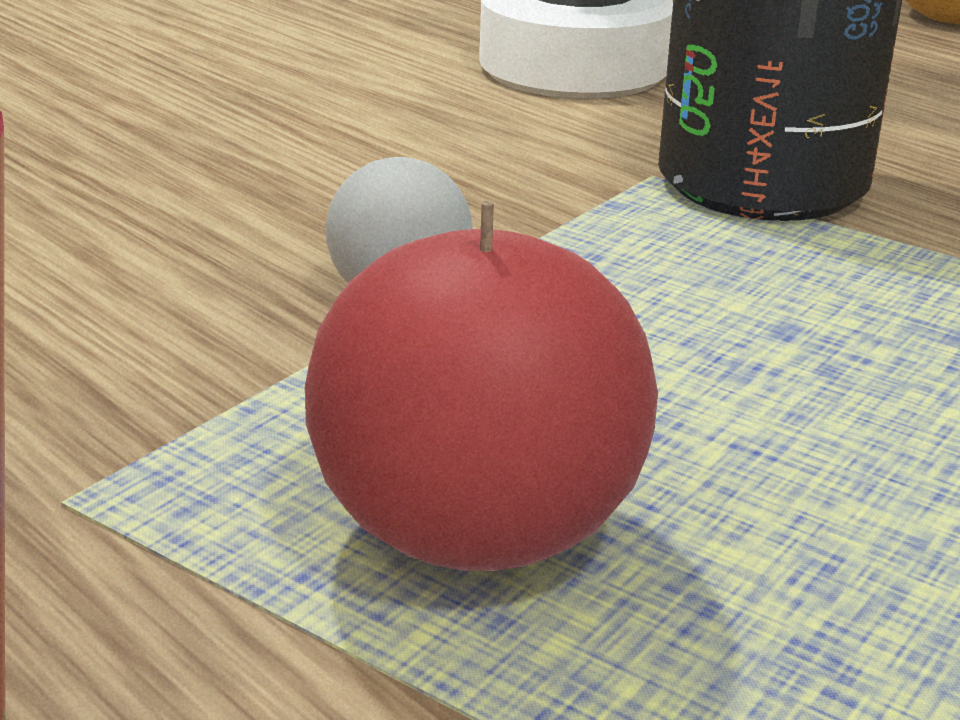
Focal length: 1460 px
From the ball at <390, 211>, how far is pixel <399, 474>? Report lengths in cm. Roughly is fine. approx. 14 cm
I'm trying to tell which is farther from the camera, pixel <399, 474> or the ball at <390, 211>. the ball at <390, 211>
Of pixel <959, 391> and pixel <896, 618>, which has the smaller depth? pixel <896, 618>
Give me the depth of pixel <651, 615>. Report lengths in cm. Roughly is fine. approx. 30 cm
